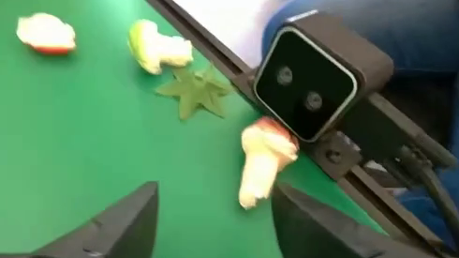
The along-axis distance from the fingertips to the green star-shaped leaf near (197, 87) works out to 2.9 inches.
Pointing the fingers straight at the green star-shaped leaf near (197, 87) calls for a shift of 0.2 inches to the left and 1.0 inches up.
